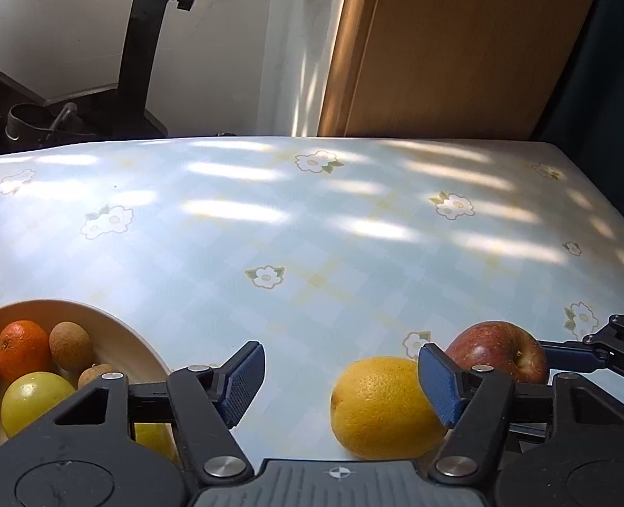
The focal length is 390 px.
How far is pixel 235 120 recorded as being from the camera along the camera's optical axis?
41.86 inches

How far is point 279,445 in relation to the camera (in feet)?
0.65

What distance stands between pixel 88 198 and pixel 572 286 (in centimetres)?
44.4

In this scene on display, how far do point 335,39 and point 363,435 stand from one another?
0.45 metres

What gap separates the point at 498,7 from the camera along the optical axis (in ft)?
1.14

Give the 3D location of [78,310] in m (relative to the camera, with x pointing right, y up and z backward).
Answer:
(-0.138, -0.033, -0.200)

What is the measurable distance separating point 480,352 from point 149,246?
9.25 inches

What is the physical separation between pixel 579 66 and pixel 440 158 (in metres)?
0.29

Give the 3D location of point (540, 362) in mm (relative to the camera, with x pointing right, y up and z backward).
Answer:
(127, -62, -188)

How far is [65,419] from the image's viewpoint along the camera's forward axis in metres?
0.07

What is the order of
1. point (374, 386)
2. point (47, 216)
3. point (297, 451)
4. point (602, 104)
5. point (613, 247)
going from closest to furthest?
point (374, 386) < point (297, 451) < point (47, 216) < point (613, 247) < point (602, 104)

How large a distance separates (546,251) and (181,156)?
14.36 inches

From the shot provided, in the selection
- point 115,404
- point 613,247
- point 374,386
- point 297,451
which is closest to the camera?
point 115,404

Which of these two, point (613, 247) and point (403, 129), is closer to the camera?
point (613, 247)

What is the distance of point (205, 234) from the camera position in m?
0.29

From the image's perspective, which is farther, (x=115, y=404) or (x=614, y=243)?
(x=614, y=243)

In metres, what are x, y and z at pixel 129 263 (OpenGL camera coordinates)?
(-0.133, -0.007, -0.264)

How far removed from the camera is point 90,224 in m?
0.28

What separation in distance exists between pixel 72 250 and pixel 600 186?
67.7cm

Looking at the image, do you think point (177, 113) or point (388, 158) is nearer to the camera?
point (388, 158)

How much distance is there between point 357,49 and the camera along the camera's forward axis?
37.7 cm

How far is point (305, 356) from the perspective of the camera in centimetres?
23.6

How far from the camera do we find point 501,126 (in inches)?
19.57
